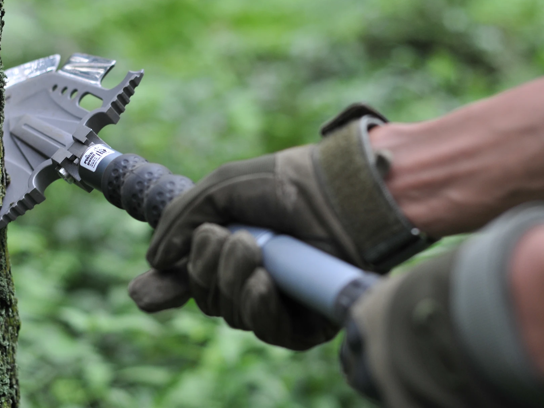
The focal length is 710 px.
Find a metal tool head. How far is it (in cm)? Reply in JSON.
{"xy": [53, 123], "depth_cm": 50.1}
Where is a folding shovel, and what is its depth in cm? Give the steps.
Location: (130, 177)
Endpoints: (6, 99), (354, 298)
Size in pixels = √((354 - 6)² + (298 - 99)²) = 401 px
Physical size ≈ 26.3 cm
Depth = focal length × physical size / size in pixels = 710 × 26.3 / 401 = 46.6 cm
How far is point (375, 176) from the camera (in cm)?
40.6
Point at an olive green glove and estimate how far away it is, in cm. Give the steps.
Location: (281, 204)
Endpoints: (137, 303), (384, 168)
Size in pixels = √((384 - 137)² + (303 - 168)²) = 281 px
Physical size ≈ 16.5 cm
Depth = focal length × physical size / size in pixels = 710 × 16.5 / 281 = 41.7 cm
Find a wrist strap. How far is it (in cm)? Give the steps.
Location: (363, 191)
Endpoints: (336, 116), (391, 267)
Size in pixels = √((391 - 336)² + (267 - 116)²) = 161 px
Physical size ≈ 9.2 cm
Depth = focal length × physical size / size in pixels = 710 × 9.2 / 161 = 40.6 cm
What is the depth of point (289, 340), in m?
0.413
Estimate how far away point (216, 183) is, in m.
0.427
